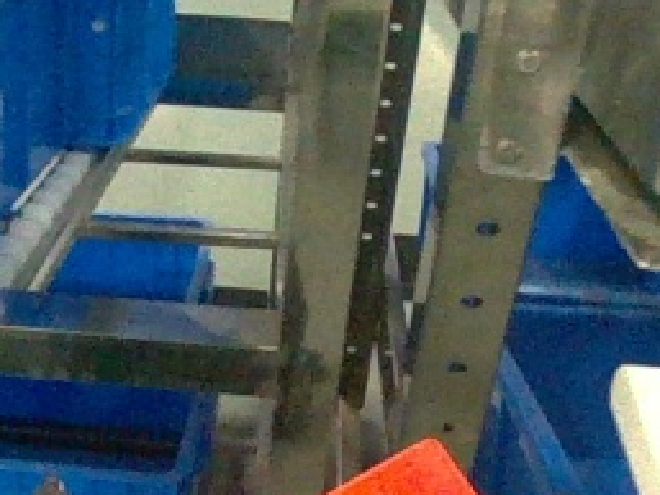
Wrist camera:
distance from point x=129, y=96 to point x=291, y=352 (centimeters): 41.9
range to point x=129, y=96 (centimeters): 92.9
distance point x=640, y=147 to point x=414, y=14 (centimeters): 71.0
